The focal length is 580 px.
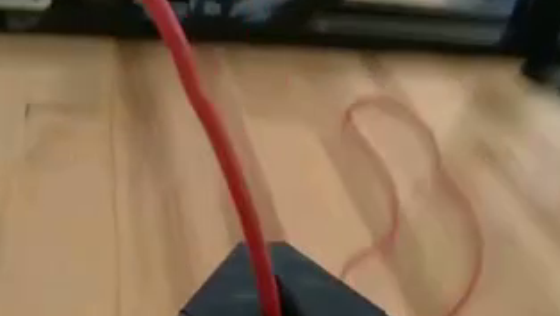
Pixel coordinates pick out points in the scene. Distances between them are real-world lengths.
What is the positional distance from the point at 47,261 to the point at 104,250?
0.03m

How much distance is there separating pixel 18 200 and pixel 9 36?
17.7 cm

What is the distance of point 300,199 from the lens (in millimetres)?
319

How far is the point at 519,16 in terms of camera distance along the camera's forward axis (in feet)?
1.70

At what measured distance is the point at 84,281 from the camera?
0.24 meters

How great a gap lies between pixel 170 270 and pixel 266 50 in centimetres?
24.3

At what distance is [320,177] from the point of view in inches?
13.32

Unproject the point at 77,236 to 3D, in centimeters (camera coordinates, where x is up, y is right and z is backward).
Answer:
(-3.7, -9.5, -26.1)

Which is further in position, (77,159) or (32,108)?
(32,108)

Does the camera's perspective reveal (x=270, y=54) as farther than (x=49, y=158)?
Yes

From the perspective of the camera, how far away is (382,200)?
33.3cm

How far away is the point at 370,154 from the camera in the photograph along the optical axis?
1.208ft

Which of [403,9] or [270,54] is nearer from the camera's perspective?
[270,54]

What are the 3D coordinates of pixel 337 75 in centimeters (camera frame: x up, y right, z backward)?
(6.2, 4.2, -44.6)

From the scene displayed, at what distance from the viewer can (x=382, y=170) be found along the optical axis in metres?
0.36

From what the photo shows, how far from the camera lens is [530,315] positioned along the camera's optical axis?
28.6 cm

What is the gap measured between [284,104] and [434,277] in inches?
6.25

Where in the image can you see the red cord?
[264, 275]
